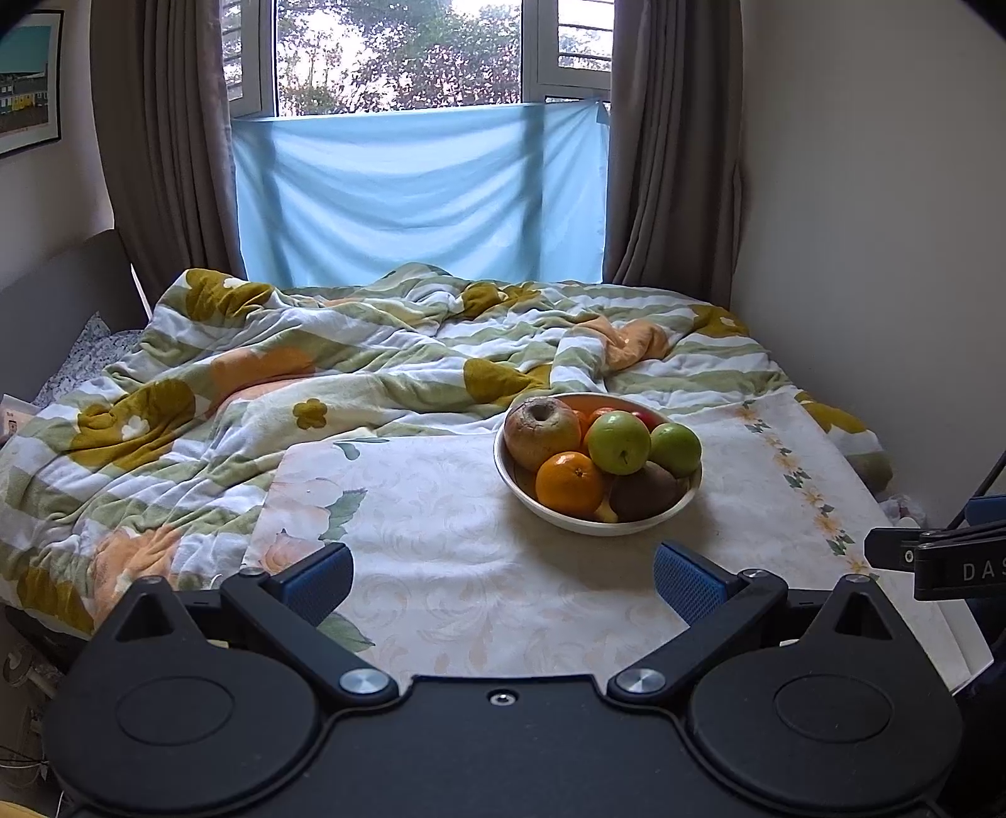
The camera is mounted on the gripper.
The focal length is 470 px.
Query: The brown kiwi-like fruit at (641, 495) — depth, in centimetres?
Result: 38.1 centimetres from the camera.
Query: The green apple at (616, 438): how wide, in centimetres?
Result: Best guess: 5.3 centimetres.
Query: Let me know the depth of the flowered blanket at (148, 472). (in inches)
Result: It's roughly 27.9 inches from the lens.
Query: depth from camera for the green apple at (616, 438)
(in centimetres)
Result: About 37.2 centimetres from the camera.
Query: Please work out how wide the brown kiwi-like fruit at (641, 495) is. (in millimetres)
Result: About 41 millimetres.
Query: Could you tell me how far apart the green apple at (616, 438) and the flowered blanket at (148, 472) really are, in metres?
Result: The distance is about 0.841 metres.
